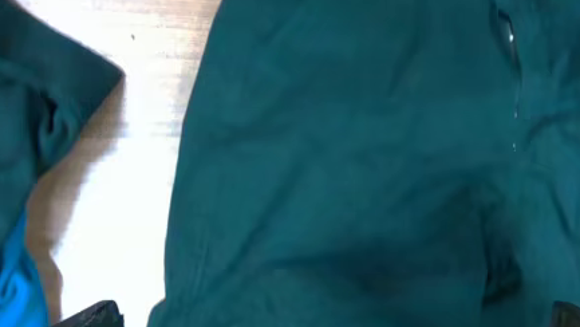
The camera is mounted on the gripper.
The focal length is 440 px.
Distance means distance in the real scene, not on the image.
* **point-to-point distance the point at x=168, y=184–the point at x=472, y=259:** 278 mm
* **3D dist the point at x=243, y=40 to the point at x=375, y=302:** 252 mm
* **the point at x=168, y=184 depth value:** 370 mm
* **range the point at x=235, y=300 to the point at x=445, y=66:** 285 mm
